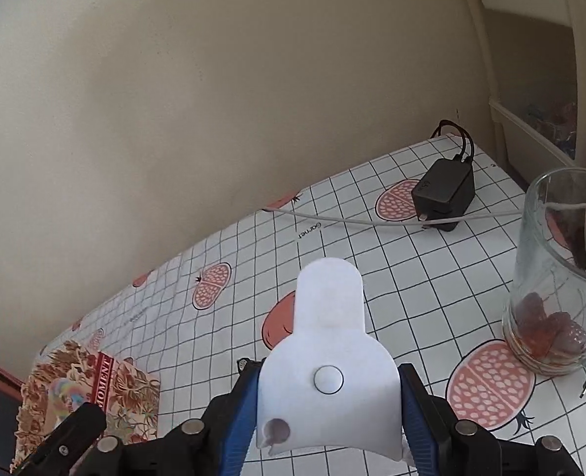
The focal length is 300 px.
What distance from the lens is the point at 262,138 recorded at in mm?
434

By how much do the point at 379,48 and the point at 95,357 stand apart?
500 millimetres

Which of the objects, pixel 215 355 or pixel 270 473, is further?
pixel 215 355

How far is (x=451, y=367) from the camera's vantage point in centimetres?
17.9

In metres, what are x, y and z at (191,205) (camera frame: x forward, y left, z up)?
(0.501, 0.175, 0.061)

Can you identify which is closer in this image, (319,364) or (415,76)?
(319,364)

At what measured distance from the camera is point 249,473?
0.625 feet

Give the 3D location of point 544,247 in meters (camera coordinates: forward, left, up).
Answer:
(0.097, -0.106, 0.001)

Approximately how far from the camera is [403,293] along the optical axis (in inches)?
9.47

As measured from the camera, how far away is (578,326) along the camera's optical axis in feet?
0.333

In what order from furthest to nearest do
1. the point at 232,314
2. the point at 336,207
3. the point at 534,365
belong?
the point at 336,207 → the point at 232,314 → the point at 534,365

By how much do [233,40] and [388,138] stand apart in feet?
0.887

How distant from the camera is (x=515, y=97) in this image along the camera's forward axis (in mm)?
338

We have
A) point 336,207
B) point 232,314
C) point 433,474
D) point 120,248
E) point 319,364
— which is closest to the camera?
point 433,474

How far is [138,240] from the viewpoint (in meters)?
0.538

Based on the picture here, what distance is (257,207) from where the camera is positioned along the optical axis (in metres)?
0.514

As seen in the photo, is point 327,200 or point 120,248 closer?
point 327,200

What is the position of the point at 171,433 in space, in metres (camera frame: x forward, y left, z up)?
(0.067, 0.036, -0.052)

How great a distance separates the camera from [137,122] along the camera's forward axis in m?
0.394

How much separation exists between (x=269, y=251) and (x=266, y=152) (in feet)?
0.556

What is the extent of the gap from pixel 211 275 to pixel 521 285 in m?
0.349

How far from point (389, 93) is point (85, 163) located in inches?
19.31

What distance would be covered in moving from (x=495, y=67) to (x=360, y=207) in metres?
0.309
